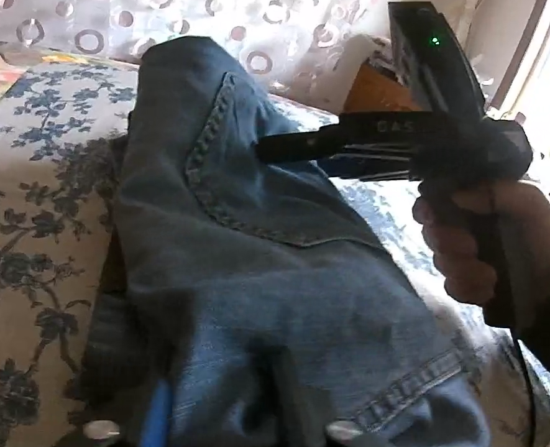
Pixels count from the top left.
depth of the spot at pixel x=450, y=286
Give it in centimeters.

23.1 centimeters or so.

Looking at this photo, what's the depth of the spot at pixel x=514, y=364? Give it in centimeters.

The spot at pixel x=514, y=364 sits about 23.9 centimeters away.

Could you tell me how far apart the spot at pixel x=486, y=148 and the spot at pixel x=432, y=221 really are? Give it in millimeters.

Estimated: 63 millimeters.

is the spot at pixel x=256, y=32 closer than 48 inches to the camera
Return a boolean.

False

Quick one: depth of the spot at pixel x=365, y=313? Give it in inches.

It's about 5.3 inches away.

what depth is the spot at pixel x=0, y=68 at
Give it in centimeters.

It's about 79.0 centimeters away.

